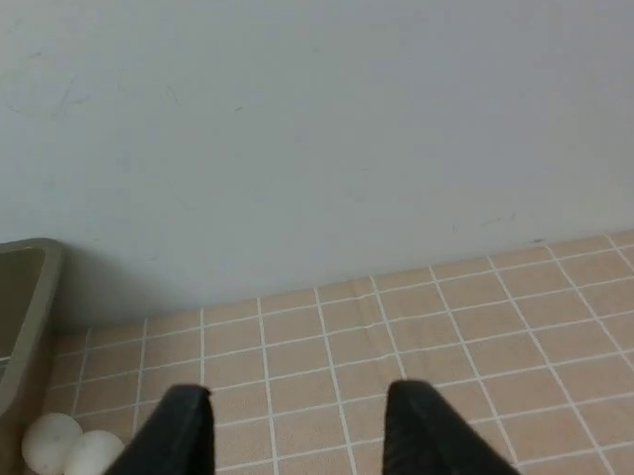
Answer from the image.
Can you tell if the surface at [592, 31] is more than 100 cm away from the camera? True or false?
false
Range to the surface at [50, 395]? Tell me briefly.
About 62.2 cm from the camera.
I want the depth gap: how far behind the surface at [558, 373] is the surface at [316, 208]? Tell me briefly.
Something like 10.0 cm.
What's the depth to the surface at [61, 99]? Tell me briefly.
The surface at [61, 99] sits about 59.5 cm away.
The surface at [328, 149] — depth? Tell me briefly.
63.5 cm from the camera.
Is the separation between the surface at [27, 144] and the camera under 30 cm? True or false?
false
